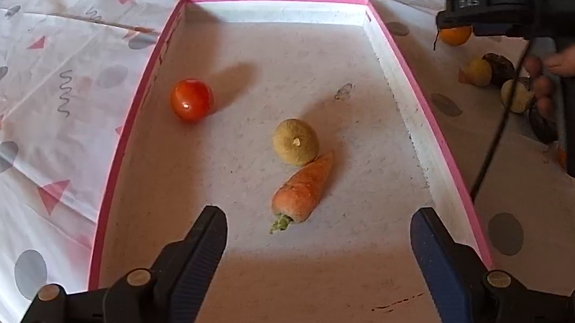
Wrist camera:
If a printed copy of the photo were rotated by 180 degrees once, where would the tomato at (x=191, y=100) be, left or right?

right

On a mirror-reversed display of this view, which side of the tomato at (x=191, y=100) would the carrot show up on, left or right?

left

